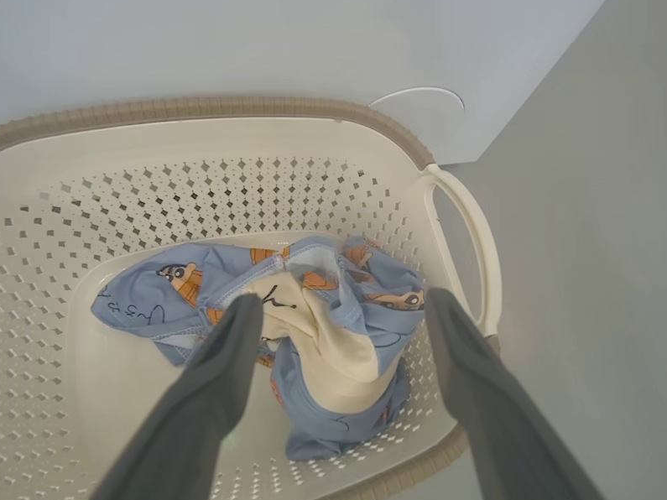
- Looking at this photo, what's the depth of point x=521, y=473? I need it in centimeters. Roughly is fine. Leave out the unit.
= 6
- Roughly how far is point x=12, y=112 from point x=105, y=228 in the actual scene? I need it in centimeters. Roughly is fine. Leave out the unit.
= 10
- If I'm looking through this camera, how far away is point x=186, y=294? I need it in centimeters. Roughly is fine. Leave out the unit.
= 33
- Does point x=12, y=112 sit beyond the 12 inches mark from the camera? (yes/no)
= no
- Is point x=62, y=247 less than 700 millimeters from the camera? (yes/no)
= yes
